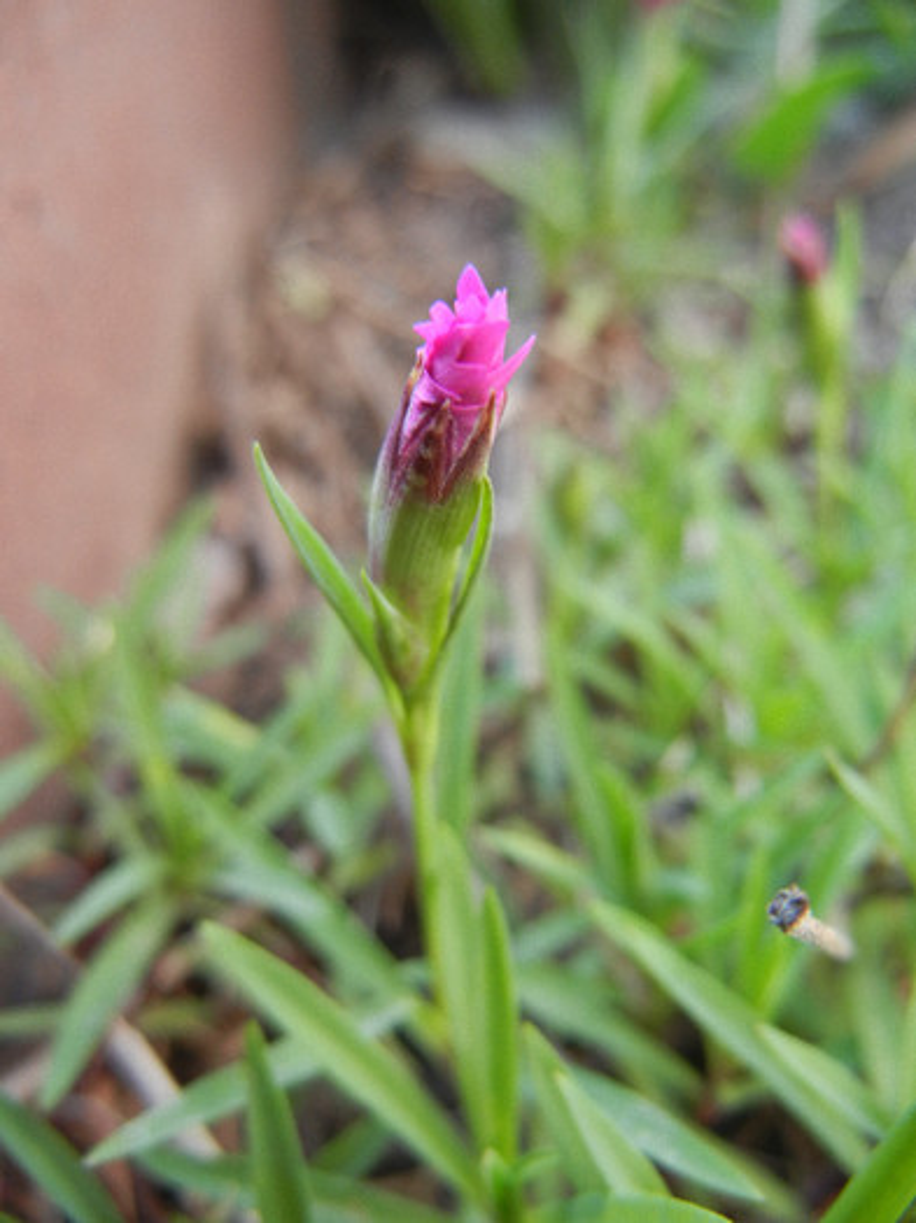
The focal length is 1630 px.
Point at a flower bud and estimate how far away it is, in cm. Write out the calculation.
Location: (439, 455)
Opposite edges: (425, 651), (476, 273)
Size in pixels = √((476 - 425)² + (651 - 273)²) = 381 px
True size ≈ 2.1 cm
Distance from the camera = focal length × true size / size in pixels = 1630 × 2.1 / 381 = 9.0 cm
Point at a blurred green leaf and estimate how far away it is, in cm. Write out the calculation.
Location: (222, 1093)
Opposite edges: (87, 1161), (399, 1012)
Size in pixels = √((399 - 87)² + (1161 - 1012)²) = 346 px
True size ≈ 2.3 cm
Distance from the camera = focal length × true size / size in pixels = 1630 × 2.3 / 346 = 10.8 cm
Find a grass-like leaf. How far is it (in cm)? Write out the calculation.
Location: (476, 995)
Opposite edges: (448, 828), (506, 1161)
Size in pixels = √((506 - 448)² + (1161 - 828)²) = 338 px
True size ≈ 2.3 cm
Distance from the camera = focal length × true size / size in pixels = 1630 × 2.3 / 338 = 11.1 cm
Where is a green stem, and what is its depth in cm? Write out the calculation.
Location: (423, 804)
Opposite edges: (425, 690), (437, 995)
Size in pixels = √((437 - 425)² + (995 - 690)²) = 305 px
True size ≈ 1.9 cm
Distance from the camera = focal length × true size / size in pixels = 1630 × 1.9 / 305 = 10.2 cm
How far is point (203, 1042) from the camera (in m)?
0.13
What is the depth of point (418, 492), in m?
0.09
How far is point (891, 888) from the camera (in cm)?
13.0
